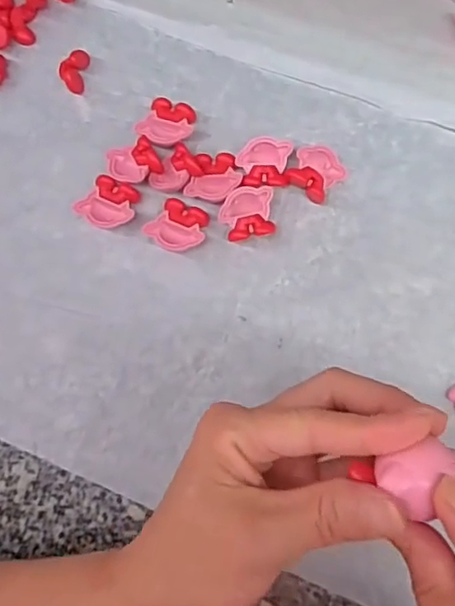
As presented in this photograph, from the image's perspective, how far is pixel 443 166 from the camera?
381 millimetres

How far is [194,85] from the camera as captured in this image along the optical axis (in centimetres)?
40.0

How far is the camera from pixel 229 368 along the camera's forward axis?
14.84 inches

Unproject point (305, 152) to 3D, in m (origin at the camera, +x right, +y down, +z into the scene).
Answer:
(0.052, -0.103, 0.374)

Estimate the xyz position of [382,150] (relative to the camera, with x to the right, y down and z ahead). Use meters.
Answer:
(0.107, -0.108, 0.386)

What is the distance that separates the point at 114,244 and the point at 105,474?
0.474 feet

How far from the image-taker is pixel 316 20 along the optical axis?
383mm

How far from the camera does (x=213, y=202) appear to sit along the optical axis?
380mm

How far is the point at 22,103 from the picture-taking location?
1.341ft

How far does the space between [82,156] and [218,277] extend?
130 millimetres

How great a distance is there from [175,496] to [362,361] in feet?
0.592

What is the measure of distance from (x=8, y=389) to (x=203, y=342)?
12.6 centimetres

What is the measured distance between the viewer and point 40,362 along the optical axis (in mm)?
386

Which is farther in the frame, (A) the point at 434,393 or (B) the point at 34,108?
(B) the point at 34,108

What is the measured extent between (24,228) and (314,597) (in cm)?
29.2

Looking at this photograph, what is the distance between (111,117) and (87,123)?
1.7 centimetres

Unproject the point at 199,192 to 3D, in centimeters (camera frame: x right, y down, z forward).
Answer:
(-1.8, -7.6, 37.8)

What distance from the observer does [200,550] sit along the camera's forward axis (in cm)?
22.0

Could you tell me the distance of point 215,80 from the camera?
0.400m
